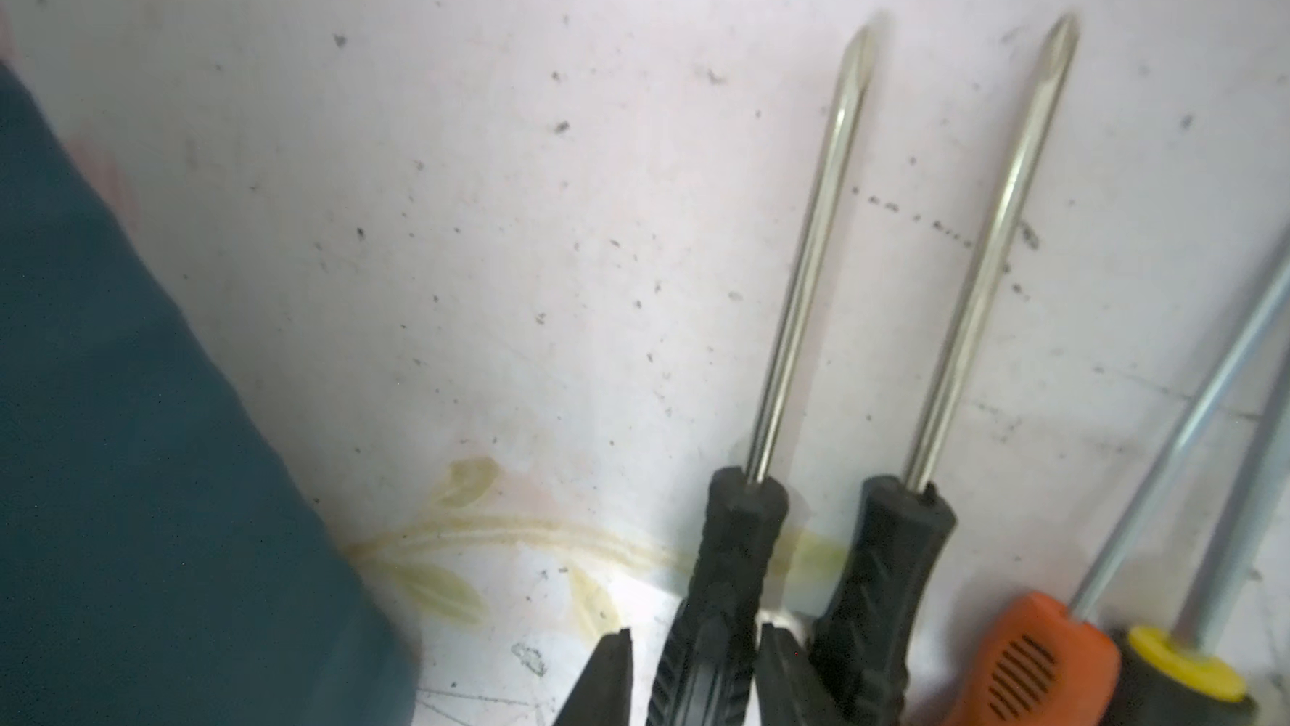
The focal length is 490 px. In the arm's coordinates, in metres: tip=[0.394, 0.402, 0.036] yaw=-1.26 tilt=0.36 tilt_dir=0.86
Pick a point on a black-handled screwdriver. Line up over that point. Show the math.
Black-handled screwdriver: pixel (735, 528)
Where the gripper would land: (692, 658)
Error right in the image ≈ 0.007 m
Error up in the image ≈ 0.025 m
Image right, in the arm's axes = (cos(yaw), sin(yaw)) = (cos(-1.26), sin(-1.26)) = (0.306, -0.952)
Image up, in the arm's axes = (-sin(yaw), cos(yaw)) = (0.952, 0.306)
Move = error right · image right + error up · image up = 0.007 · (0.306, -0.952) + 0.025 · (0.952, 0.306) = (0.026, 0.001) m
Target = tip + move = (0.394, 0.402) + (0.026, 0.001) = (0.420, 0.403) m
Distance to move = √(0.026² + 0.001²) = 0.026 m
Lined up to begin with (within 0.02 m)? 0.026 ≥ 0.02, so no
